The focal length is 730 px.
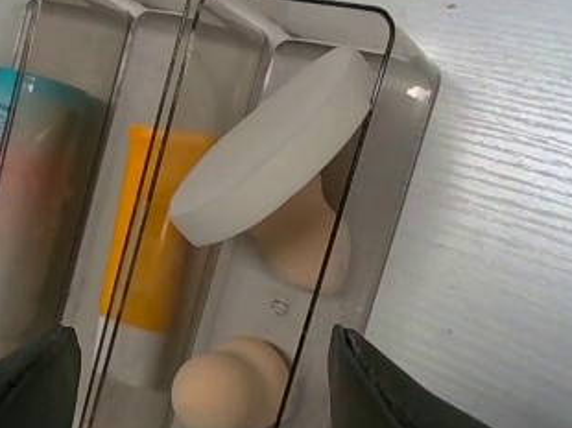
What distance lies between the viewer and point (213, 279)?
1.071 feet

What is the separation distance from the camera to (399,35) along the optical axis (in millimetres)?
244

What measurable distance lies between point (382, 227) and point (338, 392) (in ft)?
0.522

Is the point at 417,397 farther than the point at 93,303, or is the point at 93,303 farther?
the point at 93,303

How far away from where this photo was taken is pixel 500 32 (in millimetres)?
281

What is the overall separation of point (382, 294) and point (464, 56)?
0.318ft

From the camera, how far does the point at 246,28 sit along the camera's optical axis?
298 mm

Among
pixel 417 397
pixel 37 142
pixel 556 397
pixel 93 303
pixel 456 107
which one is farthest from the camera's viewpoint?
pixel 93 303

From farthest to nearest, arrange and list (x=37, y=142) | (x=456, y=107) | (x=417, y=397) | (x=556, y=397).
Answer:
(x=37, y=142), (x=456, y=107), (x=556, y=397), (x=417, y=397)

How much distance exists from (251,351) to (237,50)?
0.126 meters

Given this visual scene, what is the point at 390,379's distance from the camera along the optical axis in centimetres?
11.4

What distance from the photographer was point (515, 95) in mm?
277

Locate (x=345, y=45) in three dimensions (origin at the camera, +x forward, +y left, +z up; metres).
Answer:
(0.271, -0.021, 0.061)

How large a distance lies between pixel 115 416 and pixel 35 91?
5.70 inches

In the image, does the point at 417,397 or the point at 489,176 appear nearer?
the point at 417,397

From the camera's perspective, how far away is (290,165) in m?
0.218

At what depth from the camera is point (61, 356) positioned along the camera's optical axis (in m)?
0.132

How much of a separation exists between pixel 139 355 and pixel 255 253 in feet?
0.219

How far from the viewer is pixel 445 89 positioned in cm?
28.8

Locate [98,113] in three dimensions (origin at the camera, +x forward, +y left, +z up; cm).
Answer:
(35.3, 9.2, 4.9)

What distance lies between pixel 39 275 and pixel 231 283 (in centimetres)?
9.9

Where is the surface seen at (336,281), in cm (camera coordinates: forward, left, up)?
(28.1, -1.9, -2.6)
